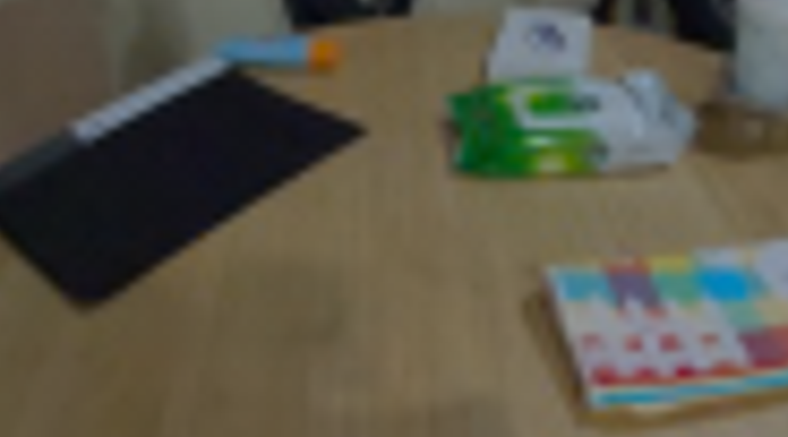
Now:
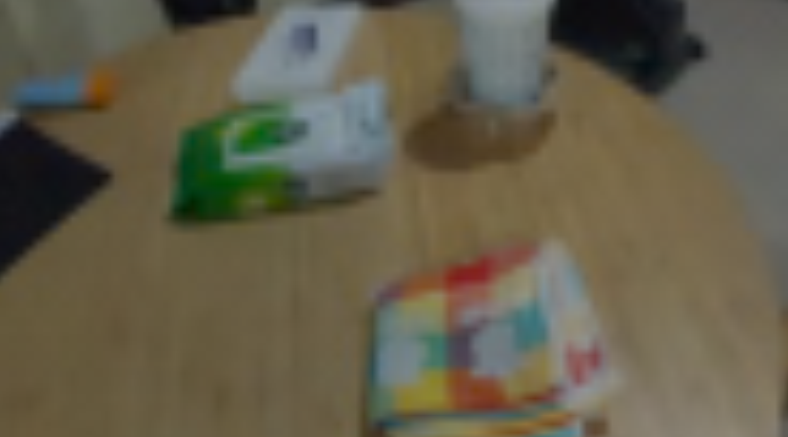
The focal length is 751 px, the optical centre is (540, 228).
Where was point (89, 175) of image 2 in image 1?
[336, 128]
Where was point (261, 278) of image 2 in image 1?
[578, 231]
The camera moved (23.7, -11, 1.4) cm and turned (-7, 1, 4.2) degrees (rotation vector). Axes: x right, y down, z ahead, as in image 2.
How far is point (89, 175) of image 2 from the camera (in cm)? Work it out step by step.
Match in image 1: (336, 128)
Lens distortion: too large to triangulate
Depth ≈ 64.6 cm
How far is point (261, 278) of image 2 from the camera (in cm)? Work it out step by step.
Match in image 1: (578, 231)
Lens distortion: too large to triangulate
Depth ≈ 56.4 cm
